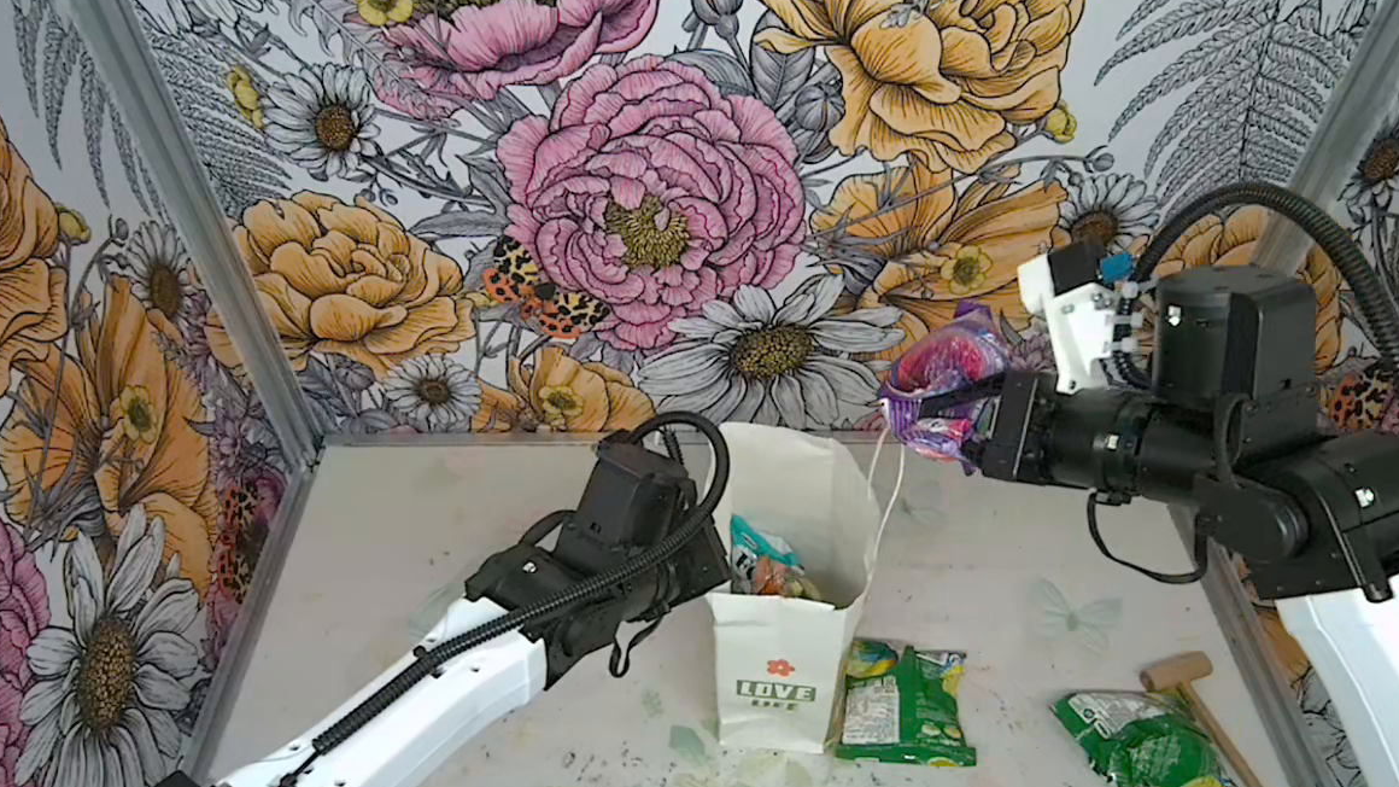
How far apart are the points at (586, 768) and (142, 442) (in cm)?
55.8
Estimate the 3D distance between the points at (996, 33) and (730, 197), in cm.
30.5
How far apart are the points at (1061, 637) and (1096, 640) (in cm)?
3.9
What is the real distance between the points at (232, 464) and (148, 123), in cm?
37.7
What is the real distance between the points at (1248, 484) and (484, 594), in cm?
41.6
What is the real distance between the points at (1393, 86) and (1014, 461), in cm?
71.4
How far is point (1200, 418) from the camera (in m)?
0.488
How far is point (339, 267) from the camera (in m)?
1.070
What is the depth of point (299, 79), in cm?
90.7
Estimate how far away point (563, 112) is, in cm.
93.8
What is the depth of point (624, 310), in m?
1.119
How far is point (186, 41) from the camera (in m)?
0.878
